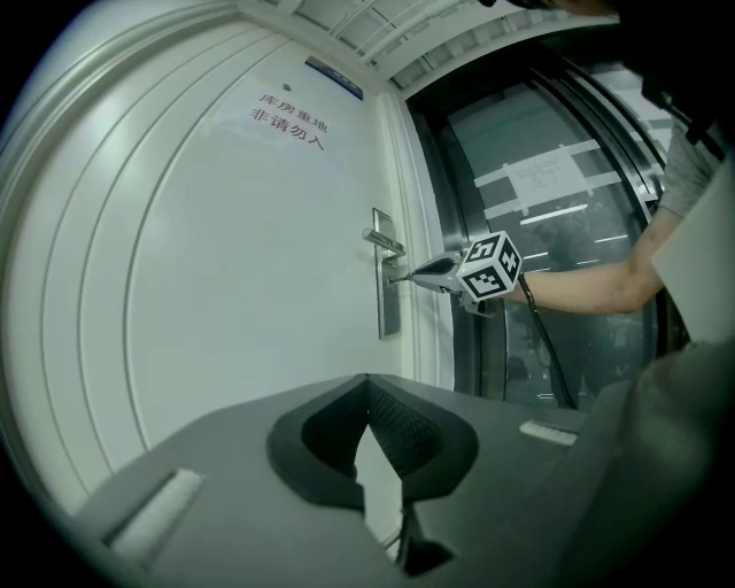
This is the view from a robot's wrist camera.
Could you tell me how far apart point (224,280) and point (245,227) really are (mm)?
83mm
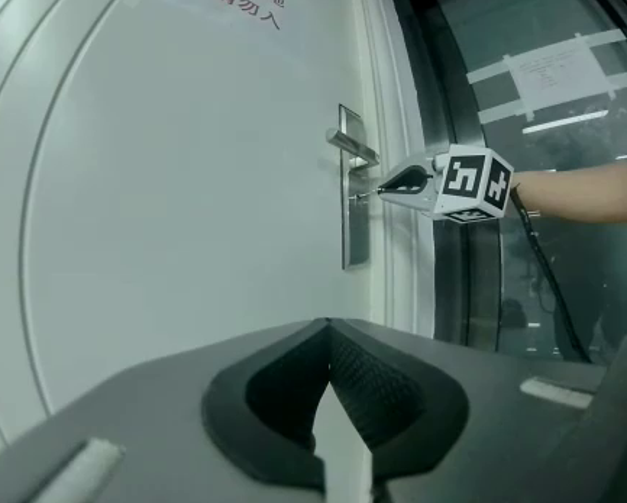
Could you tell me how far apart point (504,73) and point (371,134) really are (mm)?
627mm
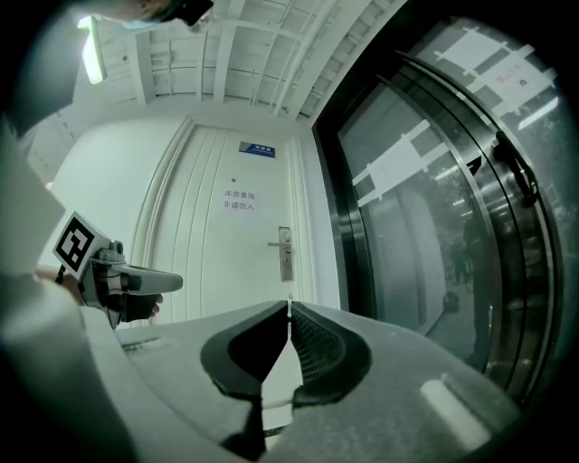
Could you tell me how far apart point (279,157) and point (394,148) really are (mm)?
791mm
